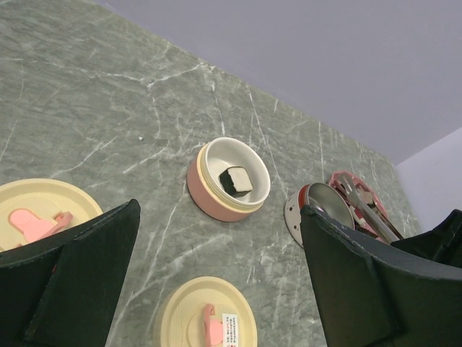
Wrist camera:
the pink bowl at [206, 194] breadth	11 centimetres.
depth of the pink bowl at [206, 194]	37 centimetres.
